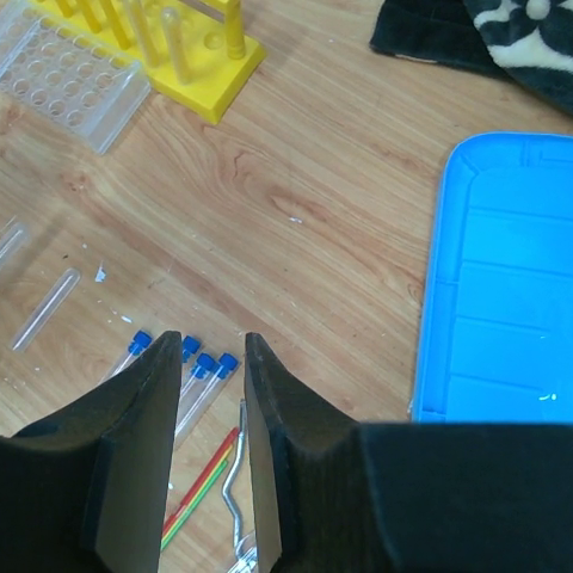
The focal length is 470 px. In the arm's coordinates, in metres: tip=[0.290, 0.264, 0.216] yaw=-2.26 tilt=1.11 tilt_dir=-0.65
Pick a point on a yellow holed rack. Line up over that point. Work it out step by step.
Yellow holed rack: pixel (199, 59)
Spot straight below the gripper: (241, 373)
Gap right in the image ~ -0.032 m
Gap up in the image ~ 0.256 m
Image right, in the arm's axes = (cos(yaw), sin(yaw)) = (cos(-2.26), sin(-2.26)) = (-0.636, -0.772)
Image up, in the arm's axes = (-sin(yaw), cos(yaw)) = (0.772, -0.636)
Move = gap right * image right + gap up * image up = -0.032 * (-0.636, -0.772) + 0.256 * (0.772, -0.636) = (0.218, -0.138) m
Goal = tip + move = (0.290, 0.264) + (0.218, -0.138) = (0.508, 0.126) m
Distance to move = sqrt(0.218**2 + (-0.138)**2) = 0.258 m
Lined up before moving (within 0.02 m)? 0.258 >= 0.02, so no
